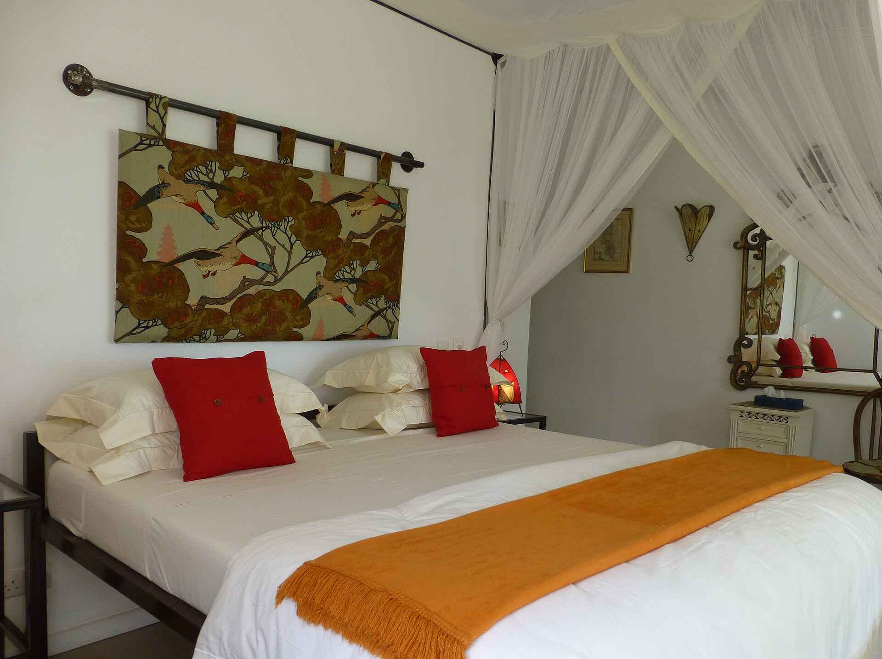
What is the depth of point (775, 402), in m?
3.028
